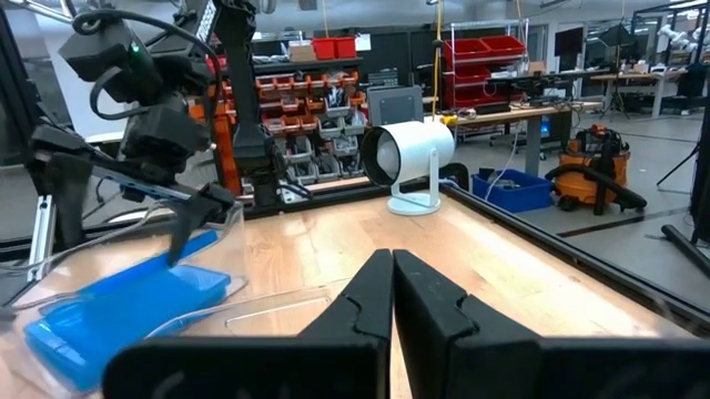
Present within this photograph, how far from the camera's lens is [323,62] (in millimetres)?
2131

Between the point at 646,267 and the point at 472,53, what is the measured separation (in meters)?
2.419

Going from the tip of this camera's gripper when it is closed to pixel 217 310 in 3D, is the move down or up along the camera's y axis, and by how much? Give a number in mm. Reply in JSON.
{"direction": "down", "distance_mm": 112}

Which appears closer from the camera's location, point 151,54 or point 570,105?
point 151,54

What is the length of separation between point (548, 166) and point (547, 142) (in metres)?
0.342

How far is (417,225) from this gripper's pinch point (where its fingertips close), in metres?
0.507

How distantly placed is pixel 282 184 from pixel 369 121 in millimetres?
1594

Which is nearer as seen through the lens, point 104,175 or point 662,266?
point 104,175

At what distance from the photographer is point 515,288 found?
41.1 cm

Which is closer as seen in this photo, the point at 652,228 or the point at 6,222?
the point at 652,228

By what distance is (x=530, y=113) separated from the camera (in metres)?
2.501

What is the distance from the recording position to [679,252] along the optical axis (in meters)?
1.939

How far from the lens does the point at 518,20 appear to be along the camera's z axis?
4.398 metres

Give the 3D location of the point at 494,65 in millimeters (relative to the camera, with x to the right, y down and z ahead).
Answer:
(1342, -1320, 3519)

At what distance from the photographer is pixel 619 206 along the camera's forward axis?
256.1 cm

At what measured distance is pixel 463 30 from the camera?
433.6 cm

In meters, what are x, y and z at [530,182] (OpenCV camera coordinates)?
(1.283, -0.131, 2.656)

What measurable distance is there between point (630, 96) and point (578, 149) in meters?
3.168

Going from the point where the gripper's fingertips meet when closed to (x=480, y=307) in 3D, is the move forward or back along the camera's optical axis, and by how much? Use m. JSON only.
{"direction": "back", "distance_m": 0.040}

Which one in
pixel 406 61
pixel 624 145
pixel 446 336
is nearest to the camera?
pixel 446 336

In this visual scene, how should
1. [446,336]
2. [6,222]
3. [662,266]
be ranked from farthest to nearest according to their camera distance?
[6,222] > [662,266] > [446,336]

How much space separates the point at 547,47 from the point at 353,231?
5.048 m

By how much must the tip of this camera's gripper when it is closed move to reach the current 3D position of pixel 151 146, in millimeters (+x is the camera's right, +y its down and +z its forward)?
(-213, -71, 242)

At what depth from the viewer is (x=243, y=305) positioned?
43.3 centimetres

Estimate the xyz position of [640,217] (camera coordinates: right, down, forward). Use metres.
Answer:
(1.878, 0.118, 2.361)

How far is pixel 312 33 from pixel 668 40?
172.97 inches

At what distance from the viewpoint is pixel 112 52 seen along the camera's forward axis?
328 mm
